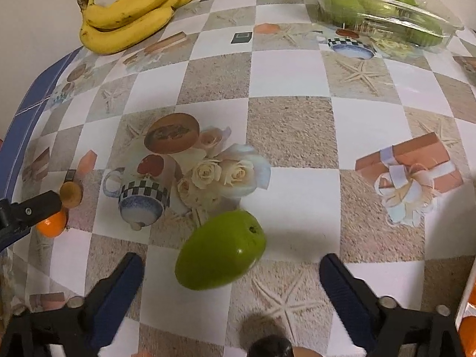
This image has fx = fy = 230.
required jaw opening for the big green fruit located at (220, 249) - 3.5 cm.
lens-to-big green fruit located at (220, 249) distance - 11.2 cm.
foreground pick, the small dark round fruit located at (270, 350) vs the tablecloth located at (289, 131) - The small dark round fruit.
